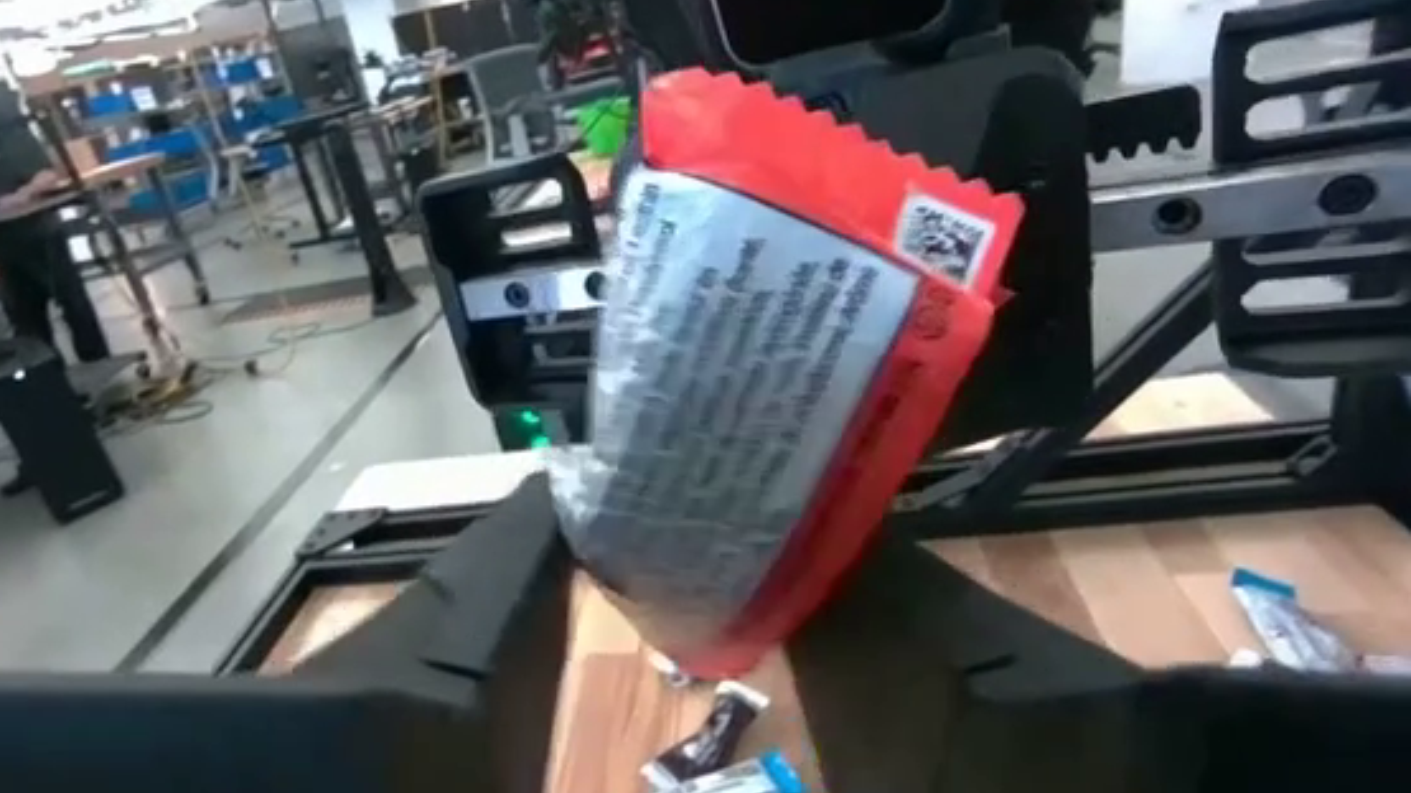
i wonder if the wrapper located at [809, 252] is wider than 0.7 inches Yes
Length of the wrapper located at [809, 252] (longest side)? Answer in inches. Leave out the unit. 2
